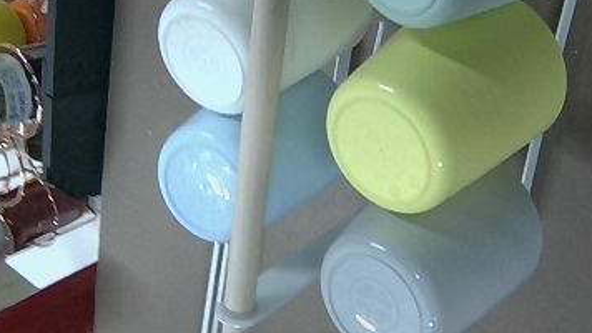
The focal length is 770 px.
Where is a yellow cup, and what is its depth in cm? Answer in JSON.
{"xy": [446, 114], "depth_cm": 27.2}
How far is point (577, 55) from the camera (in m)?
0.399
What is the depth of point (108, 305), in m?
0.792
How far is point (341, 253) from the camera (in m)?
0.299
